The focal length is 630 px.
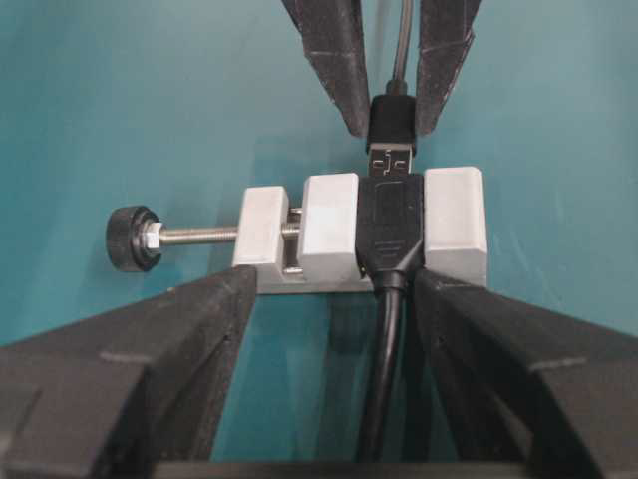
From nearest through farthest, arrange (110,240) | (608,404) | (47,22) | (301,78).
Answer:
1. (608,404)
2. (110,240)
3. (301,78)
4. (47,22)

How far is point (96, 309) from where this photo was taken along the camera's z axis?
0.613 ft

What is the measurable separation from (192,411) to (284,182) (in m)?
0.093

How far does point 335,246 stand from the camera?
0.149 m

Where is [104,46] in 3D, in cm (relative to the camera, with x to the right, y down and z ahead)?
(-8.0, -7.5, 25.0)

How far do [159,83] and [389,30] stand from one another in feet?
0.279

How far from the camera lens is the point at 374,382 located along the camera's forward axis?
13.4cm

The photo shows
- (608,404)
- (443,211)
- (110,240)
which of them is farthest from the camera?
(110,240)

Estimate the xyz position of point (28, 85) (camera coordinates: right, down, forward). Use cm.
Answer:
(-10.9, -5.9, 24.7)

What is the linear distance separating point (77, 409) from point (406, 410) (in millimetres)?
96

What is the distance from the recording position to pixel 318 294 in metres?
0.174

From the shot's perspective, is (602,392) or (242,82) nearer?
(602,392)

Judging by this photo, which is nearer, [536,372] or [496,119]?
[536,372]

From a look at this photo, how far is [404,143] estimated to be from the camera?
0.170 meters

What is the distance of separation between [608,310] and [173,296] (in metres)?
0.105

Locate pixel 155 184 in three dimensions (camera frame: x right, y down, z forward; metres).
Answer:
(-0.050, -0.017, 0.207)

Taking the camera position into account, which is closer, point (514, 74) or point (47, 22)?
point (514, 74)

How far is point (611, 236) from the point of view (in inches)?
6.49

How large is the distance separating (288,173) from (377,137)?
0.119 ft

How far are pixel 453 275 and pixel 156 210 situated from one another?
100 mm

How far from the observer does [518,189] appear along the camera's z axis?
0.178m

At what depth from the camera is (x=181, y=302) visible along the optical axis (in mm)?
122

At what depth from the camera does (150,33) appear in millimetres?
248
